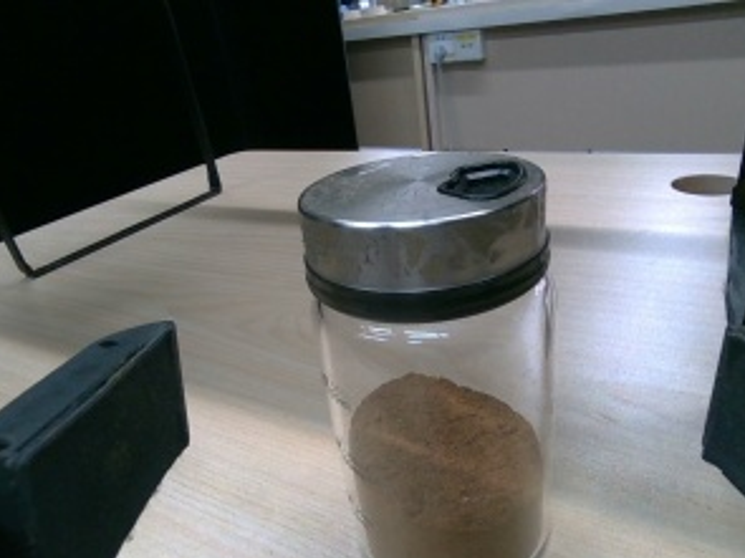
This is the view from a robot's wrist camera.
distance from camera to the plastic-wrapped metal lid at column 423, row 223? Approximately 10.2 centimetres.
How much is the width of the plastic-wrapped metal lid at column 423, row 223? Approximately 5.0 centimetres.
